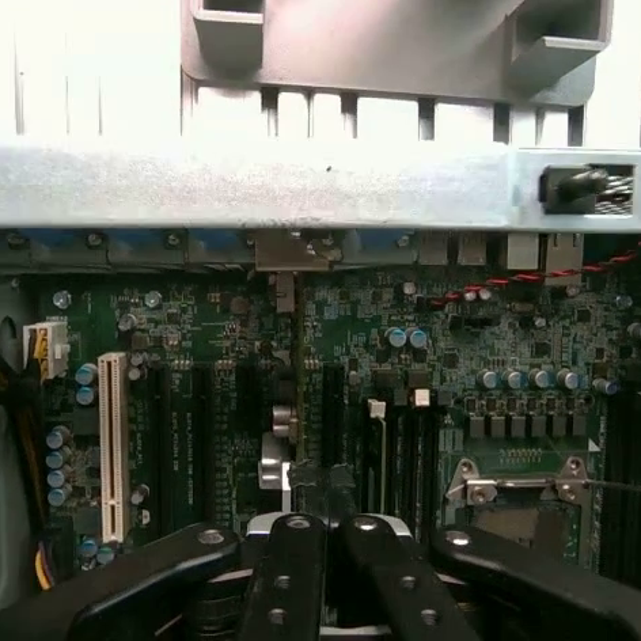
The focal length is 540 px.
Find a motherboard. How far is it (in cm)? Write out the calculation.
Pixel: (223, 386)
Endpoints: (46, 427), (607, 411)
Span in the image = √((607 − 46)² + (427 − 411)²) = 561 px
Physical span ≈ 27.6 cm
Distance = focal length × physical span / span in the image = 540 × 27.6 / 561 = 26.6 cm
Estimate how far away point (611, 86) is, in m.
0.274
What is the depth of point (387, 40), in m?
0.262
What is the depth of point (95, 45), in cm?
25.6
